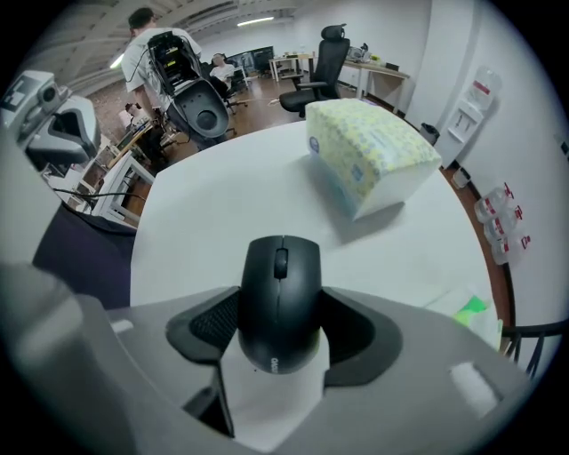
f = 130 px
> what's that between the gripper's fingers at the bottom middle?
a black computer mouse
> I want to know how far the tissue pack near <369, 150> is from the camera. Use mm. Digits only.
82
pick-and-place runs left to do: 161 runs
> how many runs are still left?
161 runs
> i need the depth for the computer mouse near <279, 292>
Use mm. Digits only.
93
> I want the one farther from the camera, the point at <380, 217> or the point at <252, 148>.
point at <252, 148>
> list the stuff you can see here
computer mouse, tissue pack, white table, gripper, office chair, desks, large clear bottles, people
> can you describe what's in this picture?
a gripper holds a black computer mouse over a white table with a patterned tissue pack on it, in an office with people and a black chair in the background.
